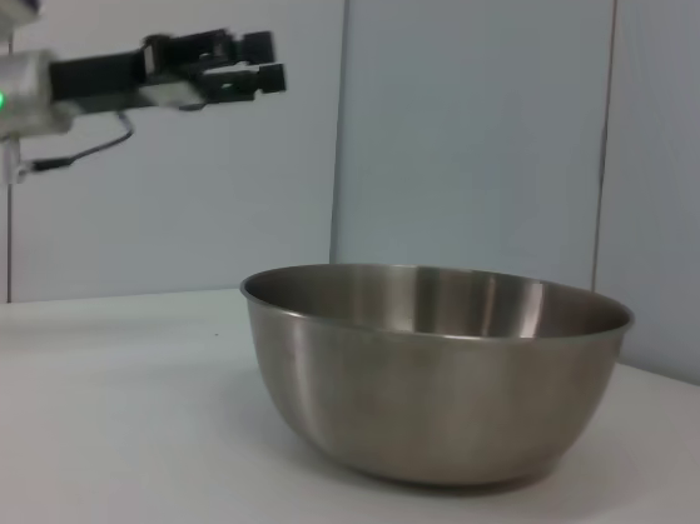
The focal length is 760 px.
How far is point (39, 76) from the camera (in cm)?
51.7
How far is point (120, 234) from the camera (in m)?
0.876
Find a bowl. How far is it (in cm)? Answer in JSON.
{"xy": [420, 374], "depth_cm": 35.1}
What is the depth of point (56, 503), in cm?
36.0
